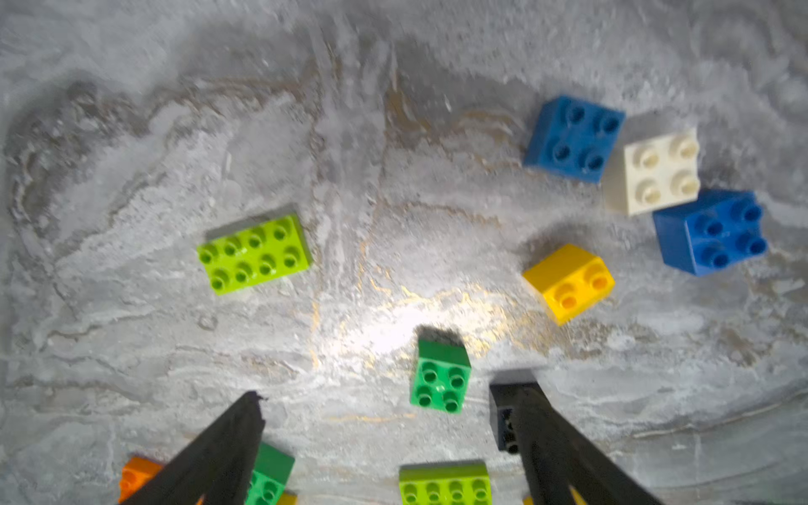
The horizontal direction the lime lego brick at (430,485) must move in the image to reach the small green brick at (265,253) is left.
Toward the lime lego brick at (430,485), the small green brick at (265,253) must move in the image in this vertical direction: down.
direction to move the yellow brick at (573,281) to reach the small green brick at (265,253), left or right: left
